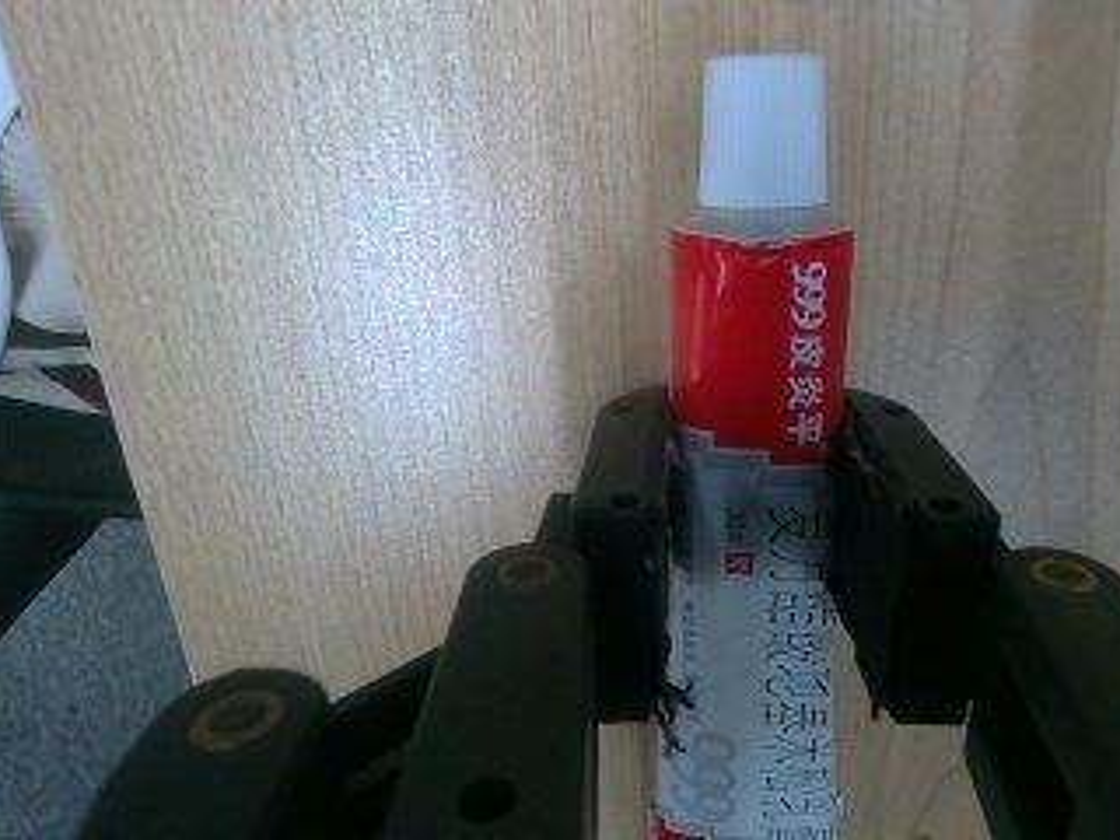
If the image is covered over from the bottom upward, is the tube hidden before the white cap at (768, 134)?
yes
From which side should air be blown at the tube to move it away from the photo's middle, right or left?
left
